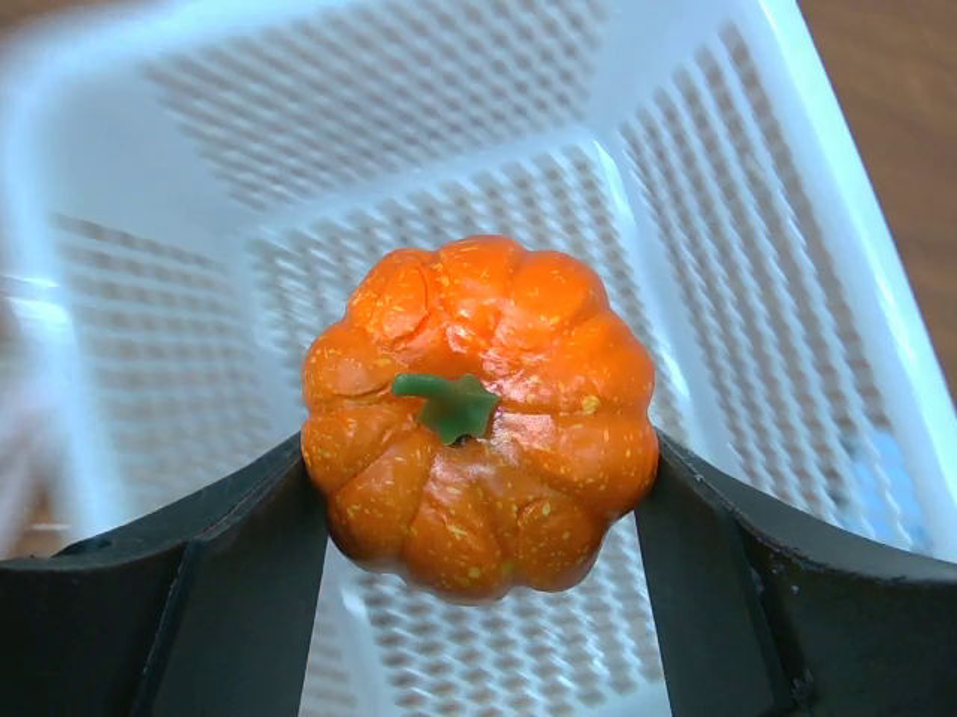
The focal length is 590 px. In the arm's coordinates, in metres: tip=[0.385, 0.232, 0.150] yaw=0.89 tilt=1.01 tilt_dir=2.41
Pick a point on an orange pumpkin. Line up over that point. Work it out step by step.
Orange pumpkin: at (479, 389)
Where the gripper would land: (484, 438)
Error right in the image ≈ -0.003 m
Error up in the image ≈ 0.009 m
Image right, in the arm's axes = (cos(yaw), sin(yaw)) = (cos(0.89), sin(0.89)) = (0.629, 0.777)
Image up, in the arm's axes = (-sin(yaw), cos(yaw)) = (-0.777, 0.629)
Move = error right * image right + error up * image up = -0.003 * (0.629, 0.777) + 0.009 * (-0.777, 0.629) = (-0.009, 0.003) m
Target = tip + move = (0.385, 0.232) + (-0.009, 0.003) = (0.376, 0.235) m
Distance to move = sqrt((-0.009)^2 + 0.003^2) = 0.009 m
Lined up already (within 0.02 m)? 0.009 < 0.02, so yes
